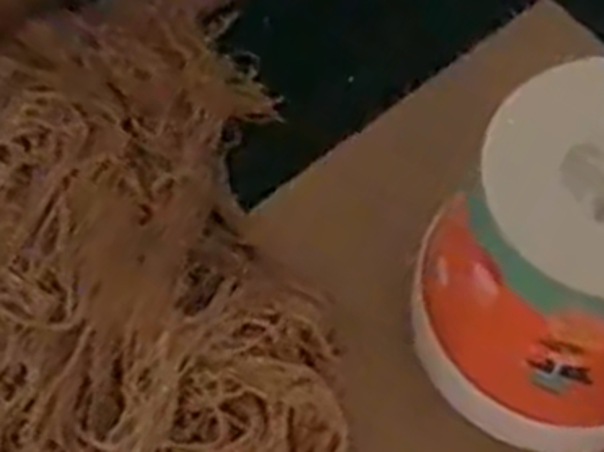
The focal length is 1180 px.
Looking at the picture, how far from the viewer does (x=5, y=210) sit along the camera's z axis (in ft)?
2.17

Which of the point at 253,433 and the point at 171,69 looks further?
the point at 171,69

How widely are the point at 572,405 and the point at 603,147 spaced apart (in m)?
0.14

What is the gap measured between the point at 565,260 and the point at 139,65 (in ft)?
1.04

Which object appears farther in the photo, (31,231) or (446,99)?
(446,99)

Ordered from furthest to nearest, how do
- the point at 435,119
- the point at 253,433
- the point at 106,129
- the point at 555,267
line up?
the point at 435,119 > the point at 106,129 > the point at 253,433 > the point at 555,267

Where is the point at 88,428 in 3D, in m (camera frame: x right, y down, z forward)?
(-0.113, 0.107, 0.619)

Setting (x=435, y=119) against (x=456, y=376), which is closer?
(x=456, y=376)

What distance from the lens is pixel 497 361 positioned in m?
0.58

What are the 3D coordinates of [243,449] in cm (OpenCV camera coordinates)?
(-3.1, 11.7, 61.3)

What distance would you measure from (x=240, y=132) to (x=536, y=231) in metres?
0.25

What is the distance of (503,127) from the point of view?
1.821 ft

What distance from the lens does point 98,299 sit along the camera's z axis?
0.63 meters

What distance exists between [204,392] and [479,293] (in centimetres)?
15.1

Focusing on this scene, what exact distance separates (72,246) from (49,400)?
85 mm

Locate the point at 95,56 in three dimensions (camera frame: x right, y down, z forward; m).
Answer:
(-0.130, -0.107, 0.737)

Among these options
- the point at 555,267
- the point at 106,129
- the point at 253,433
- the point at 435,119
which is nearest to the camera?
the point at 555,267

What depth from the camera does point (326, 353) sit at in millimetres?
667

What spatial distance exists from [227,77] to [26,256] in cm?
18.9

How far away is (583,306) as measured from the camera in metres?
0.54

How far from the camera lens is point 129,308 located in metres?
0.62

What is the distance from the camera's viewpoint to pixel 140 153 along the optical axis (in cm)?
68.9

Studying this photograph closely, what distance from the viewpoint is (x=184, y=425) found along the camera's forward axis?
1.993 ft
